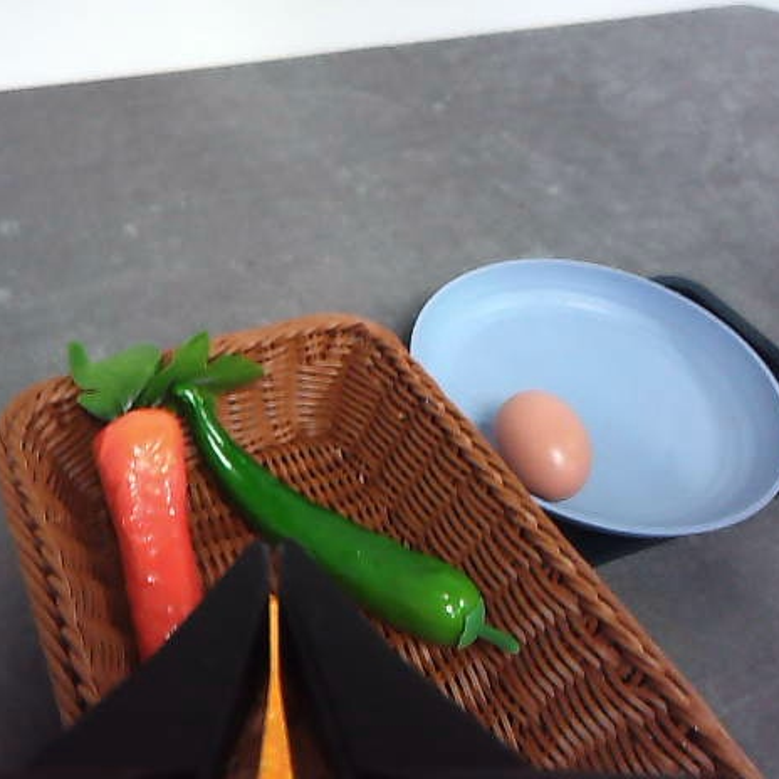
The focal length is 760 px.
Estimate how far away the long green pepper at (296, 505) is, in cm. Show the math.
Real size: about 15.1 cm
Opposite edges: (192, 432), (484, 639)
Size in the image = sqrt((484 - 192)^2 + (639 - 432)^2) = 358 px
Distance from the camera = focal length * real size / size in the image = 760 * 15.1 / 358 = 32.1 cm
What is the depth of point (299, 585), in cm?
10.7
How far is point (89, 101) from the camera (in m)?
0.67
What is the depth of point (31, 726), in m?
0.30
